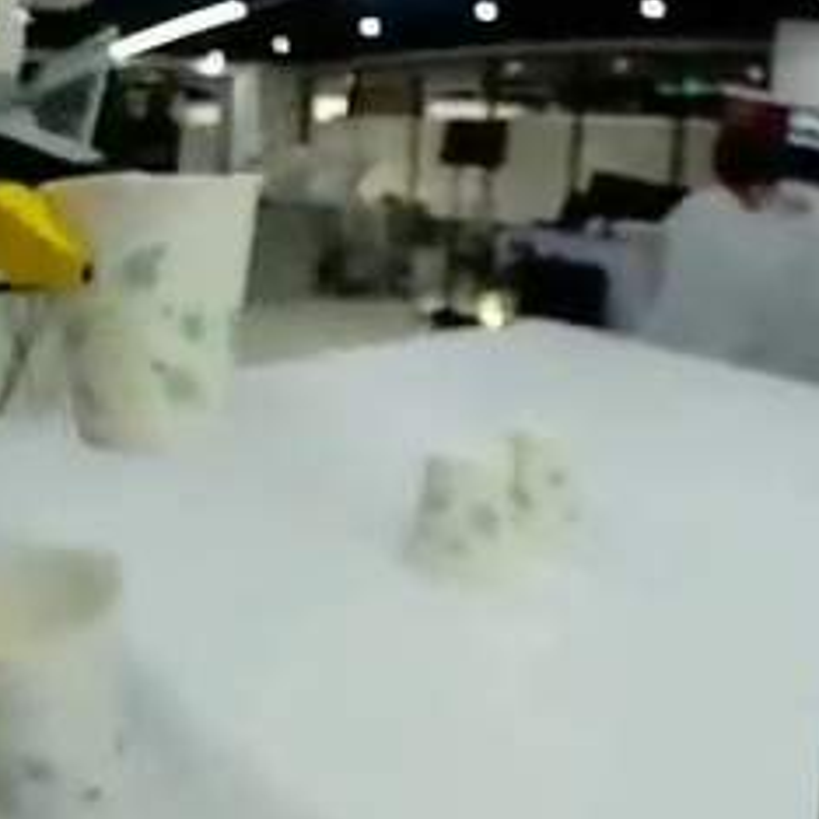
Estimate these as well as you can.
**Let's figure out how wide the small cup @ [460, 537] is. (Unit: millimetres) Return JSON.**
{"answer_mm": 58}

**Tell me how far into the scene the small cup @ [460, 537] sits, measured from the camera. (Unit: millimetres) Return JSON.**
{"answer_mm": 439}

